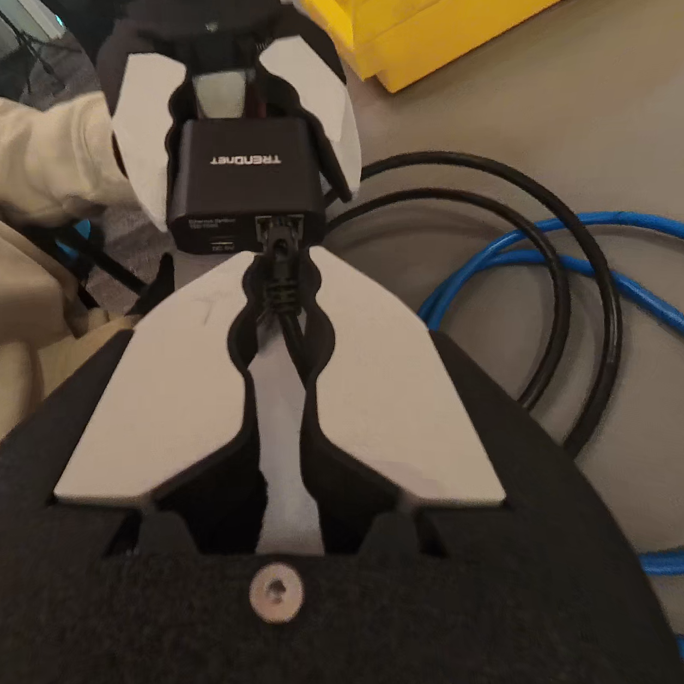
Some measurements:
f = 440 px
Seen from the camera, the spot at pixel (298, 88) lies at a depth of 17.1 centimeters.
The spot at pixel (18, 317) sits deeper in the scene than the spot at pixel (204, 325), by 19.5 centimeters.
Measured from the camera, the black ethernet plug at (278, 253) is 13.6 centimeters away.
